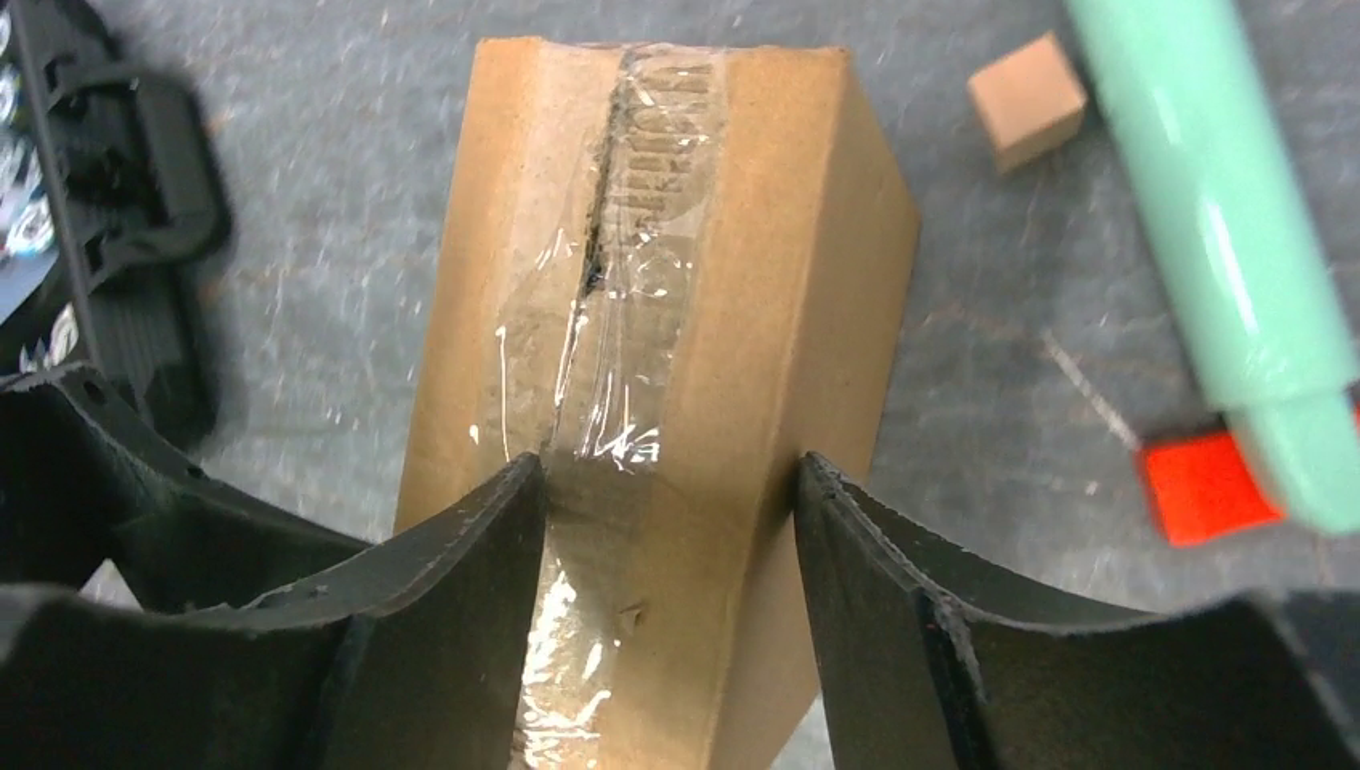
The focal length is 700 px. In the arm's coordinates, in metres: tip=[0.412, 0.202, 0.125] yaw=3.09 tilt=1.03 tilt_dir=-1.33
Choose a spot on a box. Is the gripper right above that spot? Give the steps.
Box: pixel (682, 231)
Where the gripper would land: (669, 465)
Offset right in the image: about 0.008 m
Offset up in the image: about 0.047 m
Image right, in the arm's axes = (cos(yaw), sin(yaw)) = (cos(3.09), sin(3.09)) = (-0.999, 0.052)
Image up, in the arm's axes = (-sin(yaw), cos(yaw)) = (-0.052, -0.999)
Move = offset right * image right + offset up * image up = 0.008 * (-0.999, 0.052) + 0.047 * (-0.052, -0.999) = (-0.010, -0.047) m
New position = tip + move = (0.412, 0.202) + (-0.010, -0.047) = (0.402, 0.155) m
Length of the move = sqrt((-0.010)^2 + (-0.047)^2) = 0.048 m
Lined up (within 0.02 m)? 0.048 >= 0.02, so no
